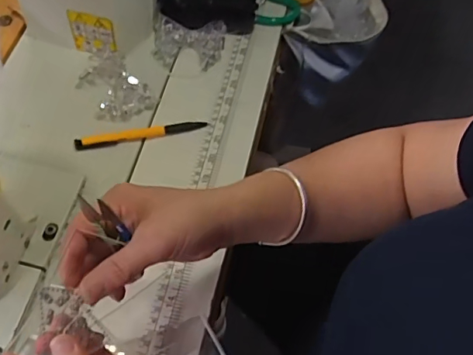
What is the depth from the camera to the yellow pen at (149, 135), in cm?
52.3
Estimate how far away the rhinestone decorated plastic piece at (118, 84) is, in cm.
54.1
